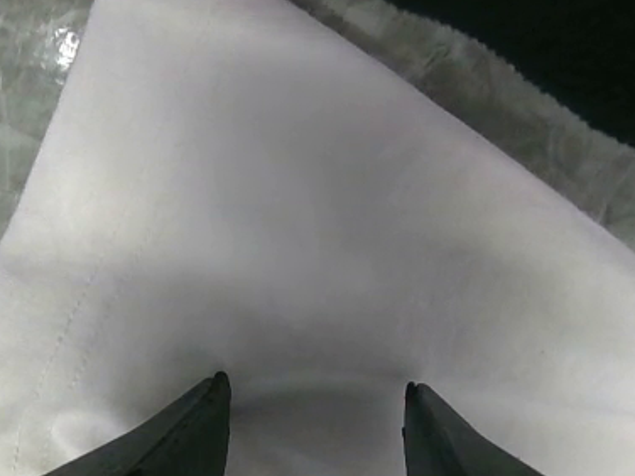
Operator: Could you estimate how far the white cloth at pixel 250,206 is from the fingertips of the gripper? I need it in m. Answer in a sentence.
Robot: I'd put it at 0.044 meters.
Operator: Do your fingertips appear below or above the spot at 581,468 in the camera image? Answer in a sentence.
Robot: In the camera image, the fingertips are above the spot at 581,468.
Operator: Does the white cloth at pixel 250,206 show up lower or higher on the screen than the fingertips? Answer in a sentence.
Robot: The white cloth at pixel 250,206 is higher in the picture.
